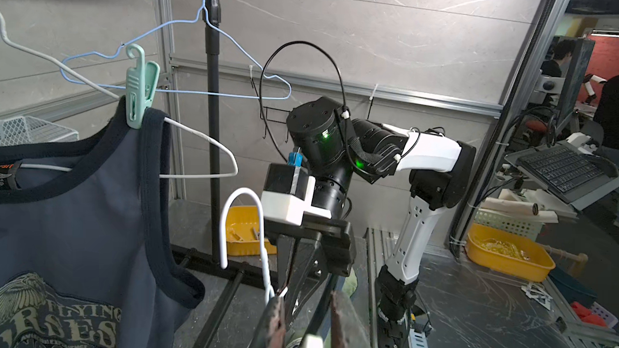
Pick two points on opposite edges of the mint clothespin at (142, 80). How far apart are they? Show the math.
True span ≈ 6.2 cm
Edges: (142, 120), (143, 49)
Span in the image = √((143 − 142)² + (120 − 49)²) = 71 px
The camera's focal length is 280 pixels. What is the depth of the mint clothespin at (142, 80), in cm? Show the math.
Distance = focal length × true span ÷ span in the image = 280 × 6.2 ÷ 71 = 24.5 cm
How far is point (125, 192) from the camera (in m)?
0.279
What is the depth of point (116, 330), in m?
0.341
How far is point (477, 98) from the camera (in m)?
0.783
